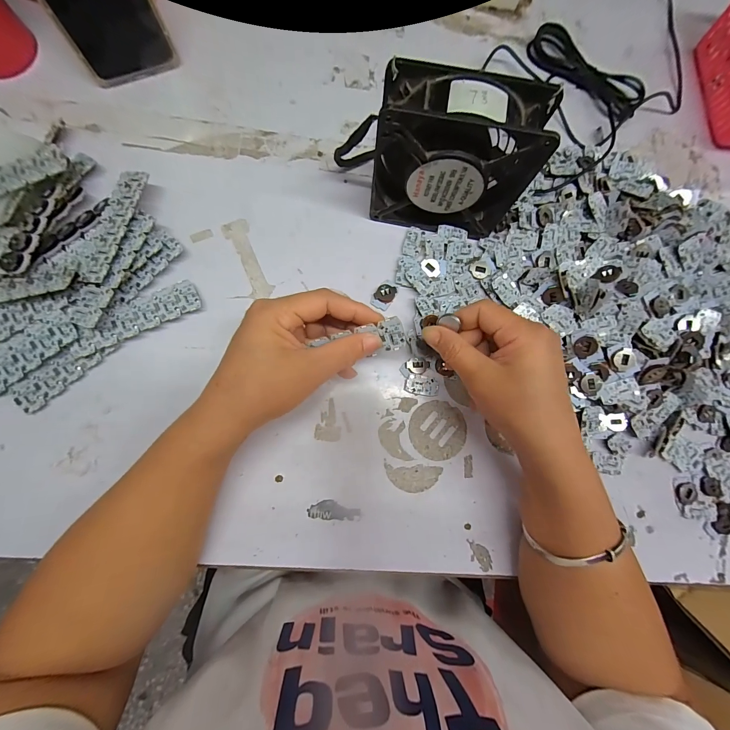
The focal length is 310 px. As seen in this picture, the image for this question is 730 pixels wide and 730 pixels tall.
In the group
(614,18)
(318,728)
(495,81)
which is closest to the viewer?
(318,728)

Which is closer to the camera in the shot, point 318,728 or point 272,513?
point 318,728

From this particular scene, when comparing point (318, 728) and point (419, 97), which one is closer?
point (318, 728)

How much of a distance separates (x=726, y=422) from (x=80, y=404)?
0.601m

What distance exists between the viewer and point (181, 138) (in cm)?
30.9

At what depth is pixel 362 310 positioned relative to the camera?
22.4 centimetres

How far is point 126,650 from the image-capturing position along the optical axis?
214 mm

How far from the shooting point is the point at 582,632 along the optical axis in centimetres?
23.1

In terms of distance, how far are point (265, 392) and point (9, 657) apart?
0.694ft

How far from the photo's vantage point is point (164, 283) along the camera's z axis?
0.279 metres

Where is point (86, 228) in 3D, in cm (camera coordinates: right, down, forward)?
(-24.3, -11.9, 27.3)

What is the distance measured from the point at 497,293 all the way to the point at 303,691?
323 mm

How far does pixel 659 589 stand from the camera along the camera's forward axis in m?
0.300

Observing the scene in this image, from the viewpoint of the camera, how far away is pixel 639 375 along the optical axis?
28.7 cm

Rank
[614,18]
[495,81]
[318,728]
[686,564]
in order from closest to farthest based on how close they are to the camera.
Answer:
[318,728] < [495,81] < [686,564] < [614,18]

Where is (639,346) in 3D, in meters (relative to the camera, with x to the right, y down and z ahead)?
(0.264, -0.018, 0.301)

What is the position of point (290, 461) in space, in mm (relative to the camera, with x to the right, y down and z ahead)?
(-66, 85, 277)

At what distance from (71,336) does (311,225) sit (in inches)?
8.93

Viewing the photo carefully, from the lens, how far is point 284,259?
0.302 metres

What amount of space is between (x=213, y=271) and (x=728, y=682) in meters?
0.546

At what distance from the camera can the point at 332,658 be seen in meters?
0.193

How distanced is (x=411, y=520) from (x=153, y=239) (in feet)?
1.102

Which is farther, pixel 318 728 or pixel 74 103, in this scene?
pixel 74 103
